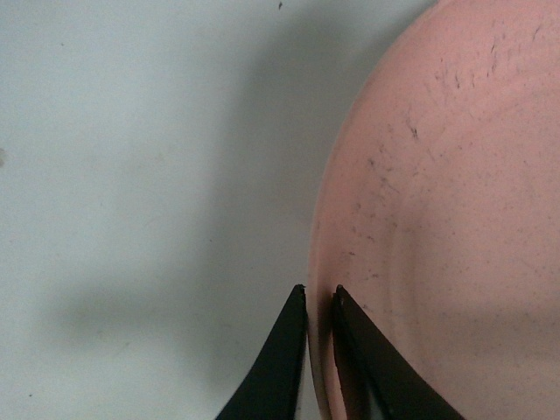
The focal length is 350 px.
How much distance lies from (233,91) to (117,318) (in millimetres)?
90

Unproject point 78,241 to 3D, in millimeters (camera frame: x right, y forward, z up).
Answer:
(-70, 121, -9)

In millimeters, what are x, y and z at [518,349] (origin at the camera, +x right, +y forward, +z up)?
(78, 113, -44)

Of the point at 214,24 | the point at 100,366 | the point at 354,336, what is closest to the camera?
the point at 354,336

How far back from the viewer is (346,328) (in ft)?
0.265

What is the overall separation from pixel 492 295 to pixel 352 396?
67mm

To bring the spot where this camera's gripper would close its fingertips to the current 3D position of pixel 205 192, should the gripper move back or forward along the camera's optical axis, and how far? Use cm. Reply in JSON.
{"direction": "forward", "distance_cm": 2.3}

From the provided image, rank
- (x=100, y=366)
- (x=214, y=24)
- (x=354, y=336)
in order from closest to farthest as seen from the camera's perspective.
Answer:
(x=354, y=336) → (x=100, y=366) → (x=214, y=24)

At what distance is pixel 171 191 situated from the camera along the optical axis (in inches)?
4.89

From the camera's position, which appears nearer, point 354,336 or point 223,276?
point 354,336

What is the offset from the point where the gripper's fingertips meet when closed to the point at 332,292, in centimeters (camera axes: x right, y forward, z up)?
(0.7, 0.2, -0.2)

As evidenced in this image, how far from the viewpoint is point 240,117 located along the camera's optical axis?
129 mm

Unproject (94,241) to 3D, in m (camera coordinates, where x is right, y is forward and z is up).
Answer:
(-0.064, 0.121, -0.009)

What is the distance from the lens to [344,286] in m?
0.109

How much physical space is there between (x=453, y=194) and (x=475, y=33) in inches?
2.18

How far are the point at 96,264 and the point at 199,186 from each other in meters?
0.044

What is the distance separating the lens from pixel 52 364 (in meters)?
0.114

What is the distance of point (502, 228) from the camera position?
4.69 inches

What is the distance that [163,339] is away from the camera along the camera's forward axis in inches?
4.56

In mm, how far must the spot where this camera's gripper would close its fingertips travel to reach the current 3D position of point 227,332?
35

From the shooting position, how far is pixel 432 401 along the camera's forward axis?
61 mm

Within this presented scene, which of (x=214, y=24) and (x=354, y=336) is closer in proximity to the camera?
(x=354, y=336)

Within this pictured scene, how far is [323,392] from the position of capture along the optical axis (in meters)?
0.085

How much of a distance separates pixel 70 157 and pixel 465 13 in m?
0.146

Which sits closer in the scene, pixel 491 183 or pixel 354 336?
pixel 354 336

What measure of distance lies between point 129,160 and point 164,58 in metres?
0.042

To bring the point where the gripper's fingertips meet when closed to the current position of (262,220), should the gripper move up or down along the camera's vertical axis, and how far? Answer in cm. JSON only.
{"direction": "up", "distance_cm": 2.0}
